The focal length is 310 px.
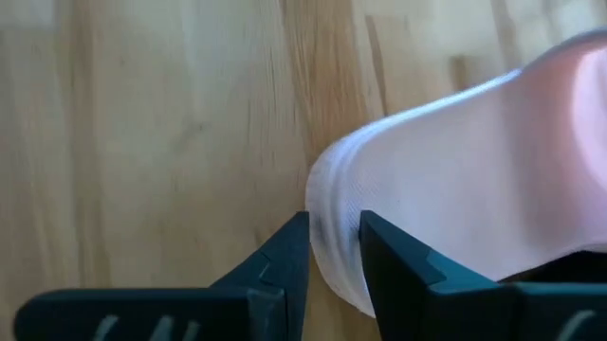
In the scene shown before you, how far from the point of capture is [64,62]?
0.365 feet

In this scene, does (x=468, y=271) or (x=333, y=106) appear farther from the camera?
(x=333, y=106)

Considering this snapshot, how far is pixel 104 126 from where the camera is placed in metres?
0.113

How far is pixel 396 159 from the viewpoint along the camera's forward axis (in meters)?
0.131

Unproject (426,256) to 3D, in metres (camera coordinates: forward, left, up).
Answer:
(0.071, -0.027, -0.019)

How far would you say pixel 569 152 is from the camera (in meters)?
0.157

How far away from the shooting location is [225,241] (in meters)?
0.121

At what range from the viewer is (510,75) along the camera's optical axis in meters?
0.156

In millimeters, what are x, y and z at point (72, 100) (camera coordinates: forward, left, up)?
(111, 86, 26)

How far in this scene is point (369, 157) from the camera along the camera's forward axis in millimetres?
124

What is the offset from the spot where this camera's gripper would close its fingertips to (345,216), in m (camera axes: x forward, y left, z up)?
(0.004, -0.003, 0.002)

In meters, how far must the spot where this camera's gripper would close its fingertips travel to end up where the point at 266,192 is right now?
0.036

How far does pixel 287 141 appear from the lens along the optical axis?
0.135m

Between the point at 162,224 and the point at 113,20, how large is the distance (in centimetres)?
8.2

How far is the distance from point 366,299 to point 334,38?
11.8 cm

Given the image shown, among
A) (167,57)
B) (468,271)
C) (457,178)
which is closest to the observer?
(468,271)

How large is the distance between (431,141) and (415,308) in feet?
0.308

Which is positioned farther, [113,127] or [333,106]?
[333,106]

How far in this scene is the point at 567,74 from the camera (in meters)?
0.153

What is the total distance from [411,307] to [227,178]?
8.5 cm

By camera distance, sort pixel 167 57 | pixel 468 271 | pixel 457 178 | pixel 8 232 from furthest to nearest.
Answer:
1. pixel 457 178
2. pixel 167 57
3. pixel 8 232
4. pixel 468 271

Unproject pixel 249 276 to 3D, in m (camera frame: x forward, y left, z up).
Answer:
(0.062, 0.012, -0.021)

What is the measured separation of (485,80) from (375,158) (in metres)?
0.103

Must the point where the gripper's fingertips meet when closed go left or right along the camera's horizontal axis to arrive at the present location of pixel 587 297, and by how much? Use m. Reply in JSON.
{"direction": "right", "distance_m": 0.021}

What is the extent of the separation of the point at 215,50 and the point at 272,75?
2.6 centimetres

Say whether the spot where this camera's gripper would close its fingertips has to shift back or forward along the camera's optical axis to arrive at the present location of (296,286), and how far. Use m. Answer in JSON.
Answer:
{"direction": "back", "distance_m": 0.039}
